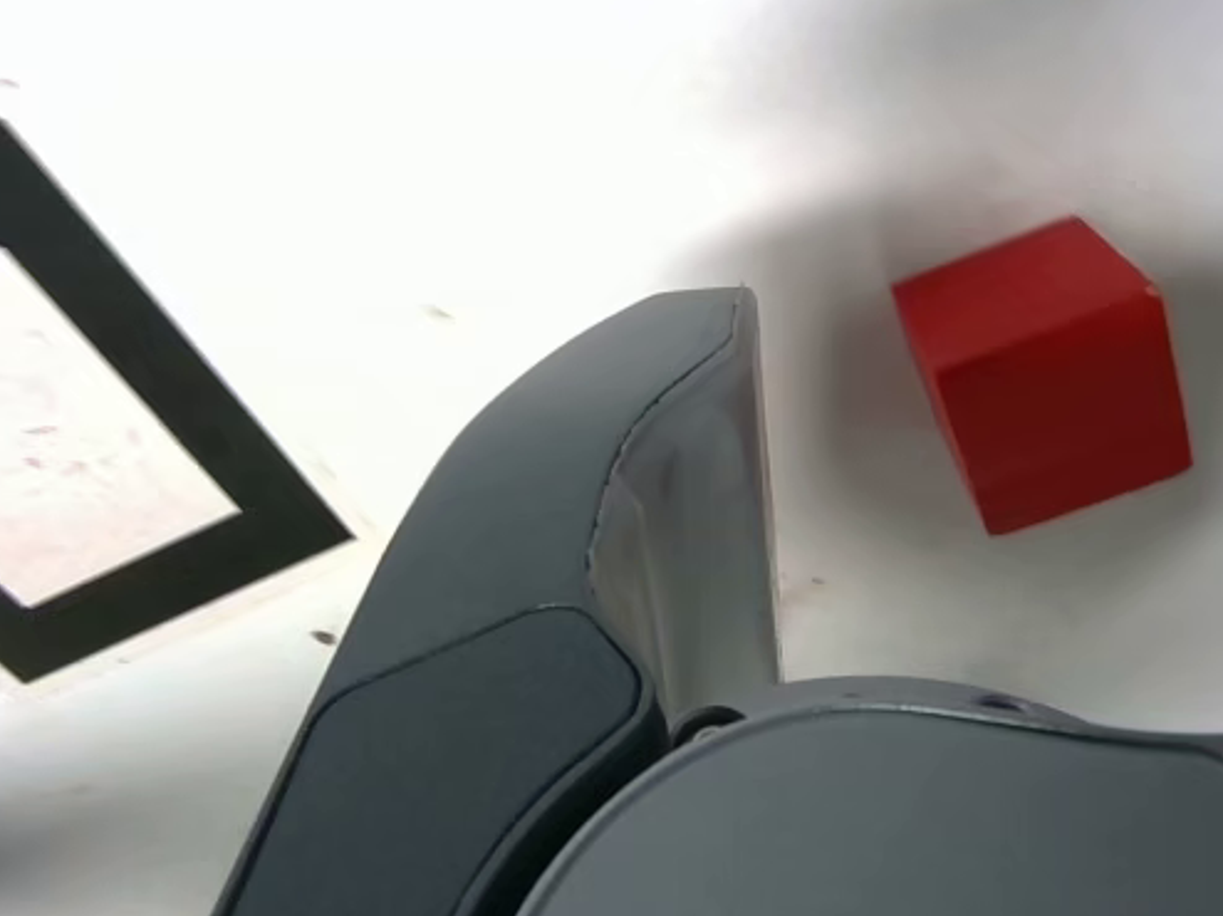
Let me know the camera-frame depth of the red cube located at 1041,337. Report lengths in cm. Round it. The camera is 16 centimetres from the red cube located at 1041,337.
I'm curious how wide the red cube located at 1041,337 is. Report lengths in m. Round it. Maybe 0.04 metres.
